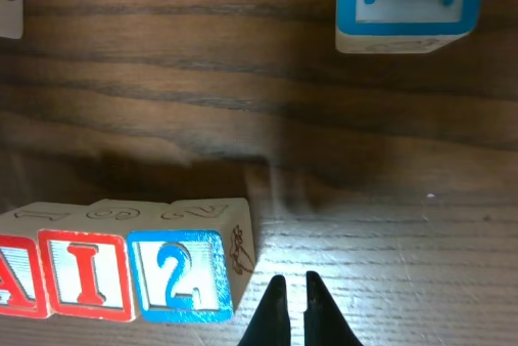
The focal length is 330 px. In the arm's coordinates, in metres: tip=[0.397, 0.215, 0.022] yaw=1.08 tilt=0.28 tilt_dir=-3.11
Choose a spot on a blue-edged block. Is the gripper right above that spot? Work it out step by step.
Blue-edged block: at (178, 257)
Going straight down, the gripper lands at: (297, 263)
Offset right in the image ≈ -0.031 m
Offset up in the image ≈ 0.013 m
Image right, in the arm's axes = (cos(yaw), sin(yaw)) = (cos(1.08), sin(1.08)) = (0.471, 0.882)
Image up, in the arm's axes = (-sin(yaw), cos(yaw)) = (-0.882, 0.471)
Move = offset right × image right + offset up × image up = -0.031 × (0.471, 0.882) + 0.013 × (-0.882, 0.471) = (-0.026, -0.021) m
New position = tip + move = (0.397, 0.215) + (-0.026, -0.021) = (0.371, 0.194) m
Distance to move = √((-0.026)² + (-0.021)²) = 0.033 m
Lined up (within 0.02 m)? 0.033 ≥ 0.02, so no
